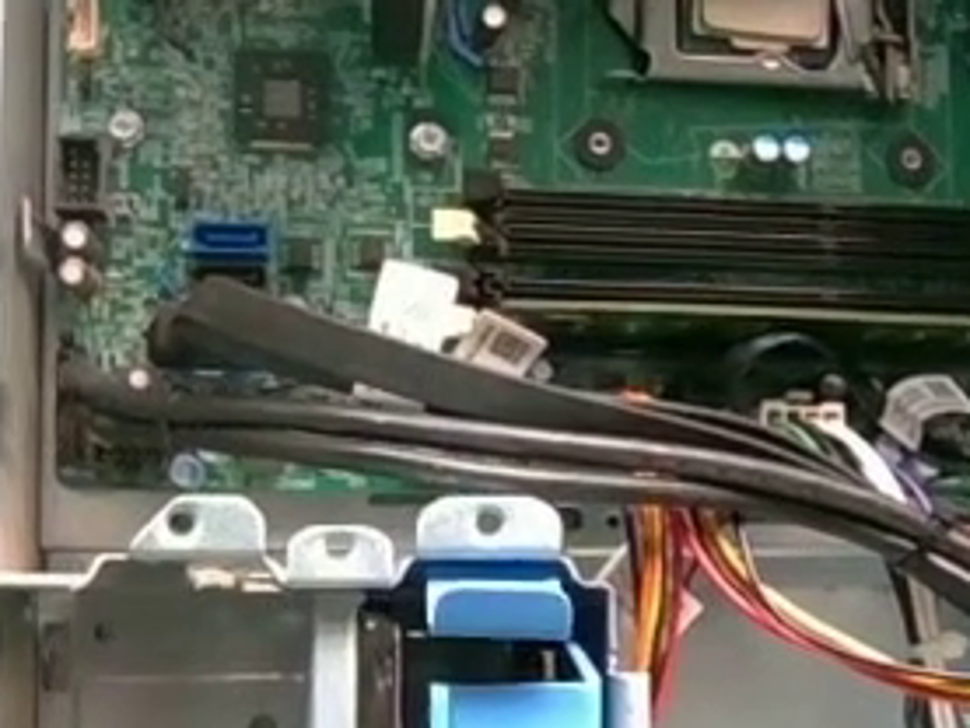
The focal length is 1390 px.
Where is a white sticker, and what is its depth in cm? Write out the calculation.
Pixel: (919, 400)
Endpoints: (881, 430), (957, 387)
Size in the image = sqrt((957 - 881)**2 + (430 - 387)**2) = 87 px
Real size ~ 1.9 cm
Distance = focal length * real size / size in the image = 1390 * 1.9 / 87 = 30.4 cm
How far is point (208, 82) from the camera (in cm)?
30.1
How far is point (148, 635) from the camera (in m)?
0.31
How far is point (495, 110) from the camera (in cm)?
31.1
